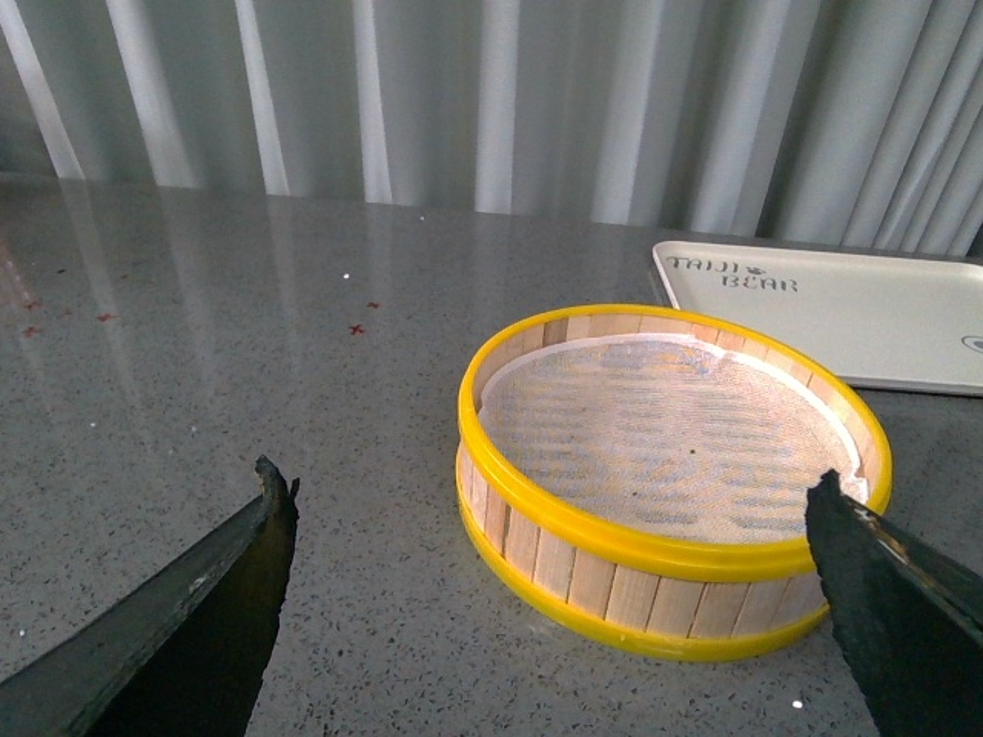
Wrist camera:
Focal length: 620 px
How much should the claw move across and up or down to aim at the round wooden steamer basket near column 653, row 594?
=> right: 0.058 meters, down: 0.131 meters
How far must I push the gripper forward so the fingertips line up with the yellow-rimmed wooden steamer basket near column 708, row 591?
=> 0.091 meters
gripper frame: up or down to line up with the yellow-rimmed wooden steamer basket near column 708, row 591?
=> down
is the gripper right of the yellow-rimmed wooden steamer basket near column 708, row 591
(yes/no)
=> no
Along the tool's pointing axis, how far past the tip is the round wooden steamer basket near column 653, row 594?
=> 0.093 meters
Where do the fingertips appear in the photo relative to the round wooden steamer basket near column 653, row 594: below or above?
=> above
